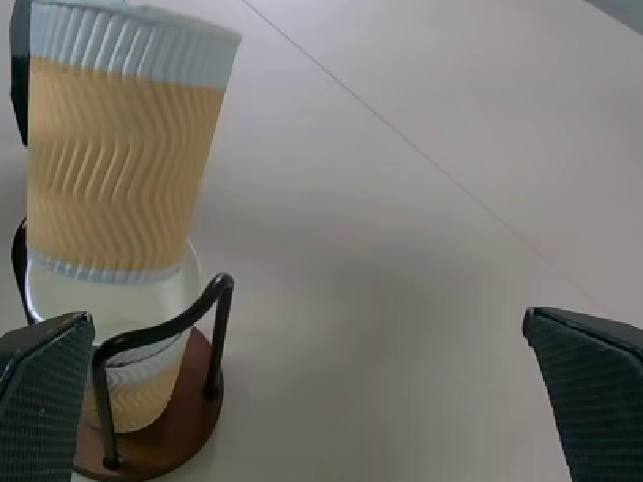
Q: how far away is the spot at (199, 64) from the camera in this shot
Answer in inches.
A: 7 inches
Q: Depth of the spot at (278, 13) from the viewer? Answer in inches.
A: 23 inches
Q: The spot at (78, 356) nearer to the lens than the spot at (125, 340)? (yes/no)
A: yes
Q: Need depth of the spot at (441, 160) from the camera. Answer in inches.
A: 20 inches
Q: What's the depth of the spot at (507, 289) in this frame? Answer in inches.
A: 17 inches
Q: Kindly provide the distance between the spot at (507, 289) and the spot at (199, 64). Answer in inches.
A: 13 inches
